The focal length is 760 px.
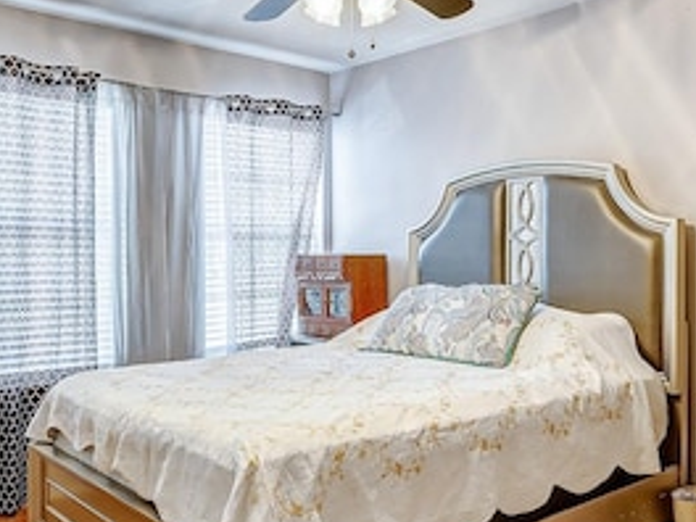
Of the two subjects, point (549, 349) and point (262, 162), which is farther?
point (262, 162)

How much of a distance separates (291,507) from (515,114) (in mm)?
2660

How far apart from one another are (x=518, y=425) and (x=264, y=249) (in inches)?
97.1

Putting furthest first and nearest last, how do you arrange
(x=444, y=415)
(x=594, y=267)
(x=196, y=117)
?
1. (x=196, y=117)
2. (x=594, y=267)
3. (x=444, y=415)

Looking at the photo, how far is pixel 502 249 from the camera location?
3.90 metres

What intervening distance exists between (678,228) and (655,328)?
0.45m

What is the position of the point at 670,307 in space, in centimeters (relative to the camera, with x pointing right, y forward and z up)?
(139, 326, -19)

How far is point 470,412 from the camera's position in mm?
2478

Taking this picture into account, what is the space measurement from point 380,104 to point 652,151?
1.84 metres

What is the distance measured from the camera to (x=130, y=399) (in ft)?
8.53

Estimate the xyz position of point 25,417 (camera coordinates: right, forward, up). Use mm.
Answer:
(-1560, 3699, -754)

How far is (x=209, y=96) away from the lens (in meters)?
4.44

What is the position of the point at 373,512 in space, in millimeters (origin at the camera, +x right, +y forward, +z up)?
(72, 2153, -705)

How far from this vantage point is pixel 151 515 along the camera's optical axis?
2.31 meters

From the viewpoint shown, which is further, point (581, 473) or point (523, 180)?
point (523, 180)

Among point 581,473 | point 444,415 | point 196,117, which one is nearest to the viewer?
point 444,415

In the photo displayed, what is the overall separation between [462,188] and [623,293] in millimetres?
1092

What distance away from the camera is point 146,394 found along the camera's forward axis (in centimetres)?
266

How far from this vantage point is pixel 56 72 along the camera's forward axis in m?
3.78

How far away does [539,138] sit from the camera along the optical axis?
3.87m

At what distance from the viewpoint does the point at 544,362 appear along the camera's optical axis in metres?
3.08

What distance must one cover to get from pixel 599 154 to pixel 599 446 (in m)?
1.43
